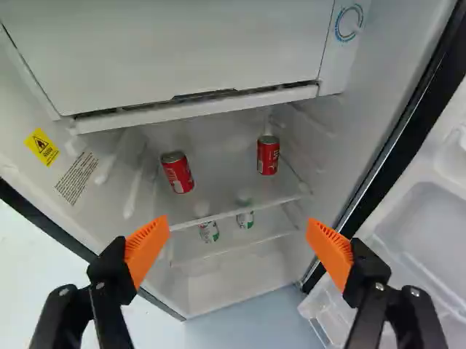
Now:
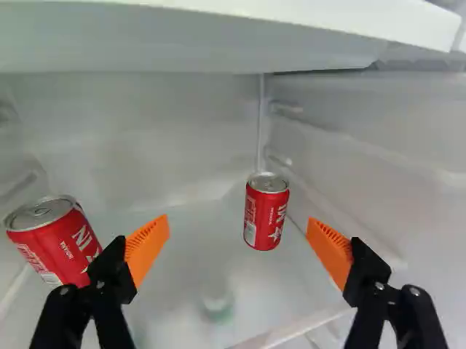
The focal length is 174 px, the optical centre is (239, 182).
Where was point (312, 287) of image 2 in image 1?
[291, 190]
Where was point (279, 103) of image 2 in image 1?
hidden
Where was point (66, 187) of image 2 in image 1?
[157, 148]
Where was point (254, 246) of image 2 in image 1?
[262, 173]
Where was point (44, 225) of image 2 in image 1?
[175, 161]
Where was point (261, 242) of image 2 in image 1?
[266, 170]
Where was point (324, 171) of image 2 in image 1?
[297, 131]
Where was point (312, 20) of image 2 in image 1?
[266, 104]
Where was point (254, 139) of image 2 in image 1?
[262, 110]
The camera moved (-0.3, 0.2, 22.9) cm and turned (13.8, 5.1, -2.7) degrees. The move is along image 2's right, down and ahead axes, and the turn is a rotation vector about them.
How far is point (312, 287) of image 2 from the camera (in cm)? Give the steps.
Match in image 1: (291, 190)
Lens distortion: small
Corrected for the turn = (291, 190) rotated by (-13.8, -5.1, 2.7) degrees = (275, 235)
Shift in y = 235 - 287 = -52 px
Pixels from centre = 235 - 182 = 53 px
Depth = (focal length × move down - pixels from centre × move ahead) / shift = (174 × 0.2 - 53 × 22.9) / (-52) = (34.8 - 1213.7) / (-52) = -1178.9 / (-52) = 22.7 cm
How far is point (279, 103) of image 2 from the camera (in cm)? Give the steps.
Match in image 1: hidden, so can't triangulate
Depth by eye ≈ 29.7 cm
